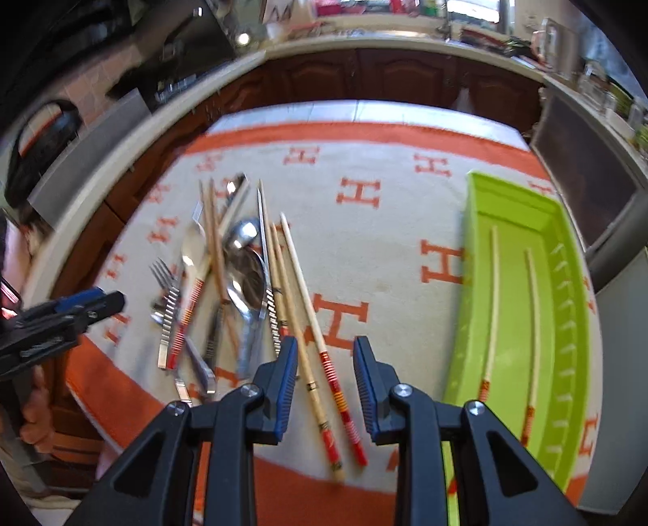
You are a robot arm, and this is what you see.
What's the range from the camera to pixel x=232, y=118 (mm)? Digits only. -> 461
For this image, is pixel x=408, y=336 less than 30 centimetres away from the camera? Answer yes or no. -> yes
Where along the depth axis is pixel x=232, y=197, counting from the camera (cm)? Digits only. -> 27.6
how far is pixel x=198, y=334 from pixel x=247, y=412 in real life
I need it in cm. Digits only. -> 15.9
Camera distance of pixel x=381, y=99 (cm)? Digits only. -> 74.2
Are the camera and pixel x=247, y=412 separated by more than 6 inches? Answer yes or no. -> no
